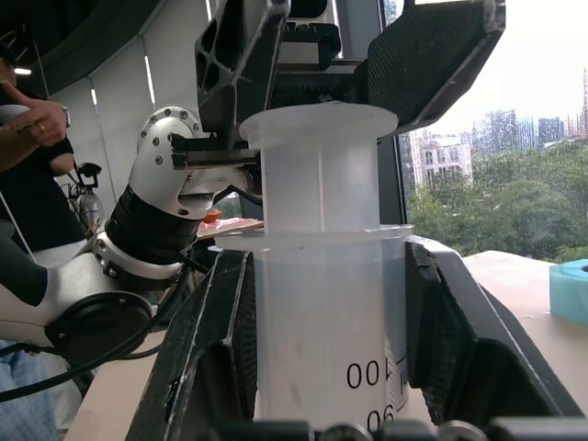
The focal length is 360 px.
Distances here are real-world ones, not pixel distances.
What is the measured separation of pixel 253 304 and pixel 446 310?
0.04 meters

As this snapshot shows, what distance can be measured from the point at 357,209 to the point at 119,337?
23.1 cm

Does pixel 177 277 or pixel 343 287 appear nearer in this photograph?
pixel 343 287

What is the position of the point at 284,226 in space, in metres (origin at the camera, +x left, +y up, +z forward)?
(0.001, -0.002, 0.087)

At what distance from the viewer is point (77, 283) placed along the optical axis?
24.5 cm

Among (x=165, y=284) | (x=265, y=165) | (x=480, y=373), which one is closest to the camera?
(x=480, y=373)

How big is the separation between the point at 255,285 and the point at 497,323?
48 millimetres

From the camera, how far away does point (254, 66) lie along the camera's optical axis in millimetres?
77

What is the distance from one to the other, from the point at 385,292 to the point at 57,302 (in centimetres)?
24.1

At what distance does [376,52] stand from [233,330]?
8.0 centimetres

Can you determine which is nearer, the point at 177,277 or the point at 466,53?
the point at 466,53

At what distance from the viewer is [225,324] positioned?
2.50 inches

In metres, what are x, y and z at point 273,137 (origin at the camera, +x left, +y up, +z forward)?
(0.004, 0.019, 0.085)

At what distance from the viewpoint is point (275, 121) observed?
8.4 centimetres

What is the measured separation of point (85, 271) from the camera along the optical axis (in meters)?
0.25

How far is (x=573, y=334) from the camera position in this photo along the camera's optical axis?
399mm

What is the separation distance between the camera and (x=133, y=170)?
0.784 feet

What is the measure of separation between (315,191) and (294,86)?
0.148ft

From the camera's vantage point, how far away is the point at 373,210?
8.5cm

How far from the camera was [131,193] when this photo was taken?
23.9 centimetres

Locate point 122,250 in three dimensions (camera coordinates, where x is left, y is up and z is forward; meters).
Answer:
(0.115, -0.021, 0.248)

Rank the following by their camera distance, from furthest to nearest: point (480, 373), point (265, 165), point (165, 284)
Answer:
1. point (165, 284)
2. point (265, 165)
3. point (480, 373)
